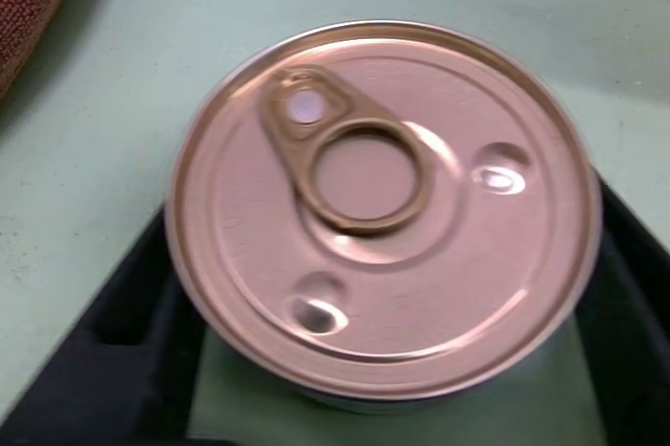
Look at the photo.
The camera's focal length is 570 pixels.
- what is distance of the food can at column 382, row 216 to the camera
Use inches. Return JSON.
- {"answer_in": 3.3}
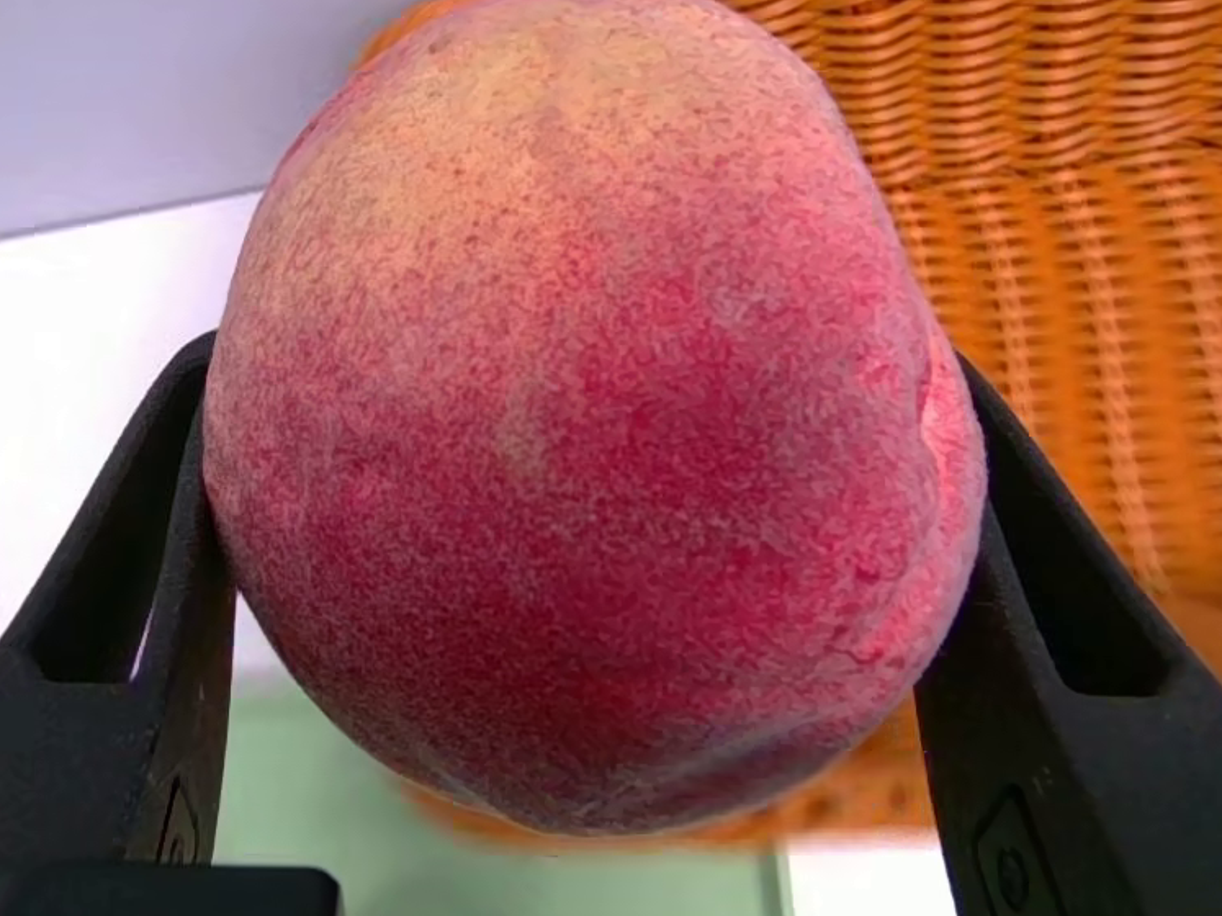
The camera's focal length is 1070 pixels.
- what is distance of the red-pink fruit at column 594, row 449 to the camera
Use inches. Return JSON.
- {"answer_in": 2.9}
